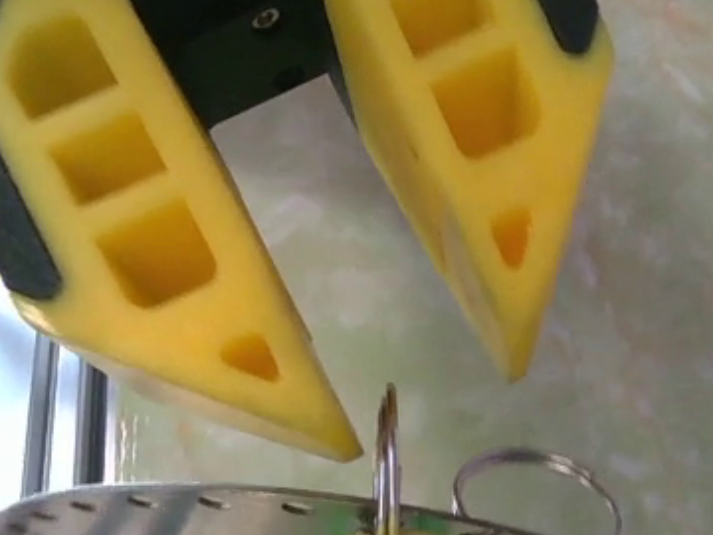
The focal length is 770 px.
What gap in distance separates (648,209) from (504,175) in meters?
0.27

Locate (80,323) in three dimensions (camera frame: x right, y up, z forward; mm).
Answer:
(-30, -6, 83)

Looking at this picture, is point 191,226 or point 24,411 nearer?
point 191,226

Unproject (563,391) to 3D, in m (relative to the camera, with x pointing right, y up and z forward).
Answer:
(0.078, -0.047, 0.288)

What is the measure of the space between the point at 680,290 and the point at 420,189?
246 millimetres

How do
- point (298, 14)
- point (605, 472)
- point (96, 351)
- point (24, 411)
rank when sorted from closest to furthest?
point (96, 351) → point (298, 14) → point (605, 472) → point (24, 411)

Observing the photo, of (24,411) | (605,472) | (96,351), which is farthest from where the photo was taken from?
(24,411)

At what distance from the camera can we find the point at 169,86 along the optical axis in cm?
8.7

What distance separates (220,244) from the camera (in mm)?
85

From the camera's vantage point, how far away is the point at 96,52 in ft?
0.30

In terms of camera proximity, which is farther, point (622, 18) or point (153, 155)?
point (622, 18)

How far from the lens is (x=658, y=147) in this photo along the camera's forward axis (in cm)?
35.0

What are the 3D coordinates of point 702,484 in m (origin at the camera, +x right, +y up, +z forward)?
(0.122, -0.077, 0.267)

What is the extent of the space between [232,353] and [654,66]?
352mm

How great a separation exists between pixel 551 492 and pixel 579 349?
58 millimetres

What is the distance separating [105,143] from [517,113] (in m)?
0.05

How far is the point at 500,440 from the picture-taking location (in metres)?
0.28

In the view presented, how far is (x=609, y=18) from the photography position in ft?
1.30

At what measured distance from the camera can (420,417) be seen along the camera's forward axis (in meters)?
0.28

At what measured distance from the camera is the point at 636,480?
269mm

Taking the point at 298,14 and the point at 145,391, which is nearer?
the point at 145,391

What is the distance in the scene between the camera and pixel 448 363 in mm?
295

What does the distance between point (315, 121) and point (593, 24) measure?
282 millimetres
